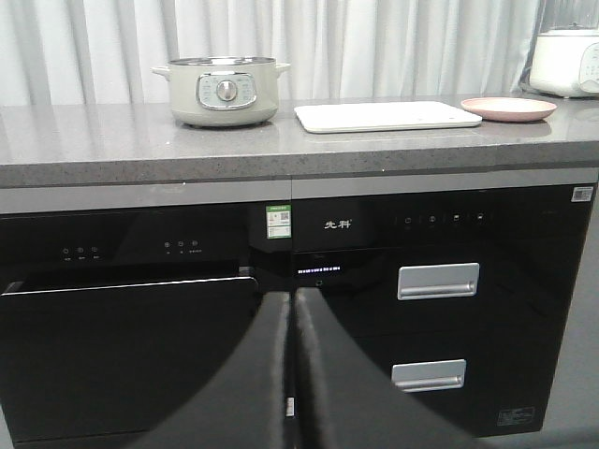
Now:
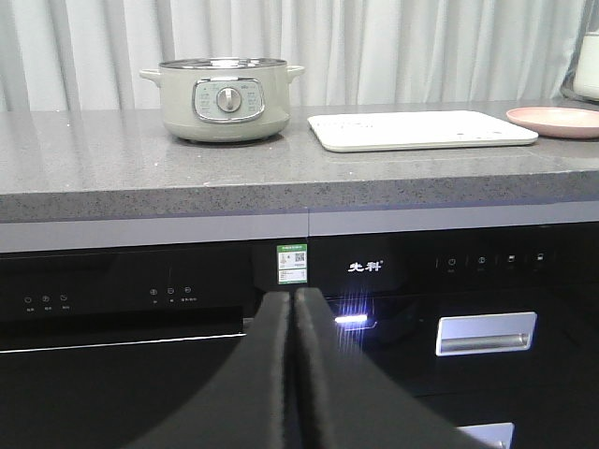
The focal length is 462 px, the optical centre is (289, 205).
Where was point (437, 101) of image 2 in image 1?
[410, 94]
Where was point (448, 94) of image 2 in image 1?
[420, 89]
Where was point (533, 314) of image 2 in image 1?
[477, 265]
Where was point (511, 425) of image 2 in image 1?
[464, 361]
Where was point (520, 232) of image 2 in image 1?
[463, 195]
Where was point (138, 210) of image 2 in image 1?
[156, 176]
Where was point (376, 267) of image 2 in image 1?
[347, 225]
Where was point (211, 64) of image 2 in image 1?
[211, 61]
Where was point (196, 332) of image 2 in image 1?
[202, 277]
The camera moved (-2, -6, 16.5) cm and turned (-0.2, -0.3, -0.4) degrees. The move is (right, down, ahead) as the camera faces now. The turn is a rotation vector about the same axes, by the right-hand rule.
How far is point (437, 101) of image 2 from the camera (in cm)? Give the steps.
Same point in image 1: (410, 94)
Lens distortion: small
Without the rotation = (410, 94) rotated by (0.2, 0.3, 0.4) degrees = (413, 93)
Disparity in x = 413 - 437 = -24 px
Pixels from centre = 413 - 289 = 124 px
Depth = (focal length · move right - pixels from centre · move ahead) / disparity = (462 · (-2) - 124 · 16.5) / (-24) = (-924 - 2046) / (-24) = -2970 / (-24) = 123.8 cm
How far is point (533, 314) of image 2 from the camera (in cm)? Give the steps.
Same point in image 1: (477, 265)
Lens distortion: small
Without the rotation = (477, 265) rotated by (0.2, 0.3, 0.4) degrees = (479, 265)
Disparity in x = 479 - 533 = -54 px
Pixels from centre = 479 - 289 = 190 px
Depth = (focal length · move right - pixels from centre · move ahead) / disparity = (462 · (-2) - 190 · 16.5) / (-54) = (-924 - 3135) / (-54) = -4059 / (-54) = 75.2 cm
